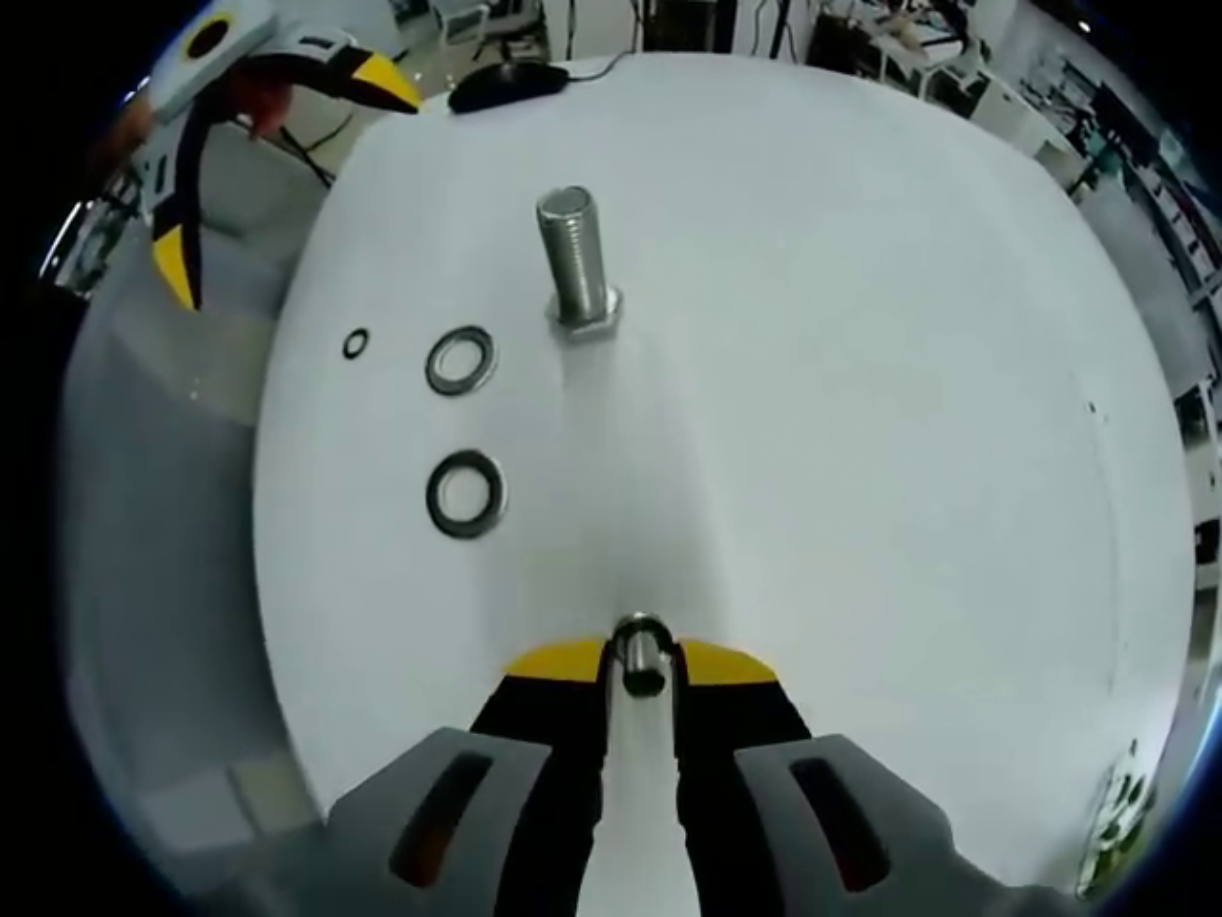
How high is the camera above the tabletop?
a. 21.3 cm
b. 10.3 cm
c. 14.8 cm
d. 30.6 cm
c
